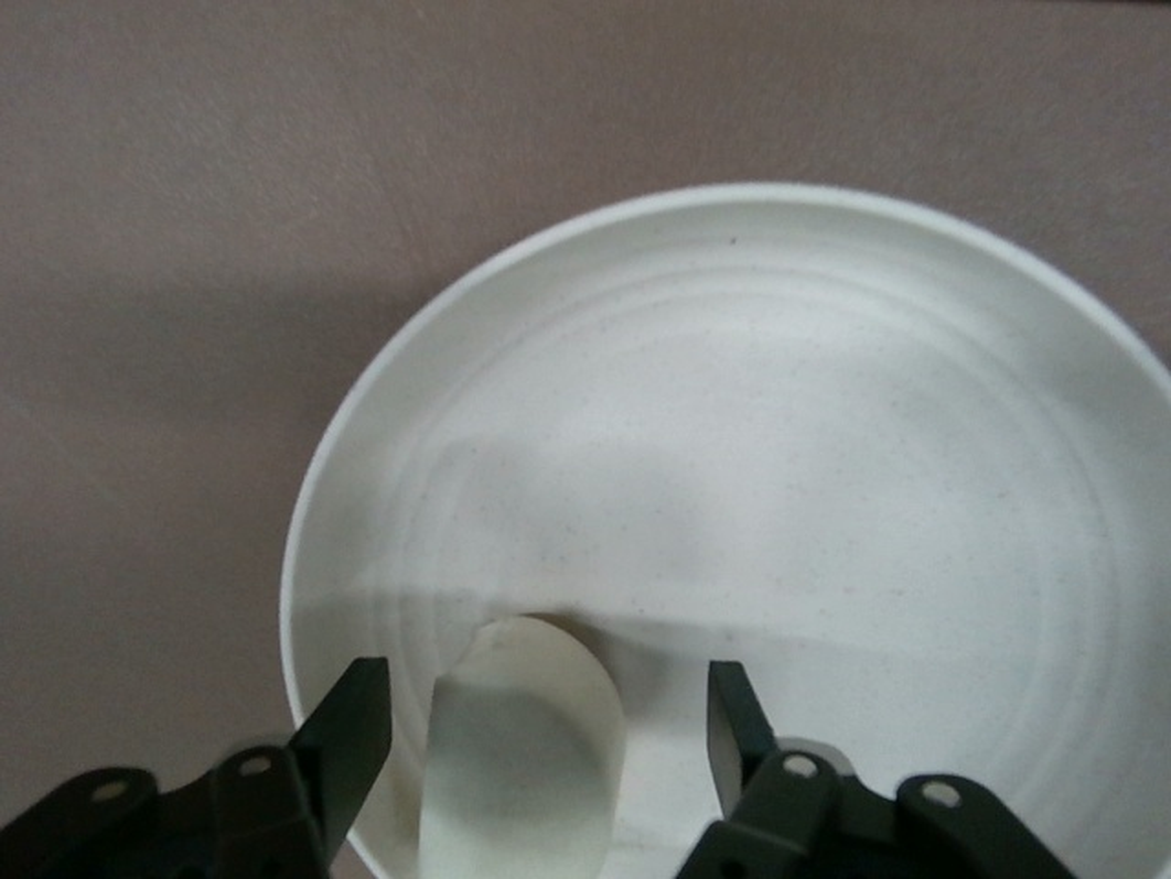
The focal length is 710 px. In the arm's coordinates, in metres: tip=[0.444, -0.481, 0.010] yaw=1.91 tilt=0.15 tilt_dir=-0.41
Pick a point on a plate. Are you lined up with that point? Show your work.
Plate: at (811, 434)
Going straight down, the gripper lands at: (546, 715)
Error right in the image ≈ 0.060 m
Error up in the image ≈ 0.064 m
Image right, in the arm's axes = (cos(yaw), sin(yaw)) = (cos(1.91), sin(1.91)) = (-0.333, 0.943)
Image up, in the arm's axes = (-sin(yaw), cos(yaw)) = (-0.943, -0.333)
Move = error right × image right + error up × image up = 0.060 × (-0.333, 0.943) + 0.064 × (-0.943, -0.333) = (-0.080, 0.035) m
New position = tip + move = (0.444, -0.481) + (-0.080, 0.035) = (0.364, -0.446) m
Length of the move = √((-0.080)² + 0.035²) = 0.087 m
Lined up (within 0.02 m)? 0.087 ≥ 0.02, so no
